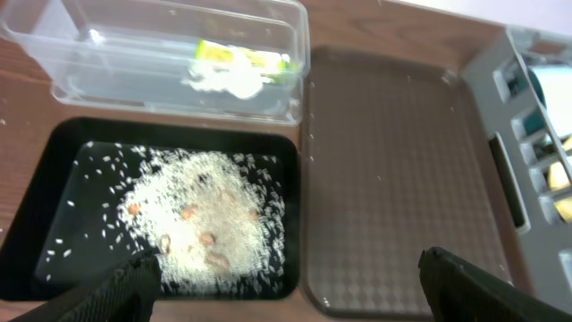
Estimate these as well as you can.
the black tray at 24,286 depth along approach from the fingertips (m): 0.12
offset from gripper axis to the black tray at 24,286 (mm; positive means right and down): (-245, 150)
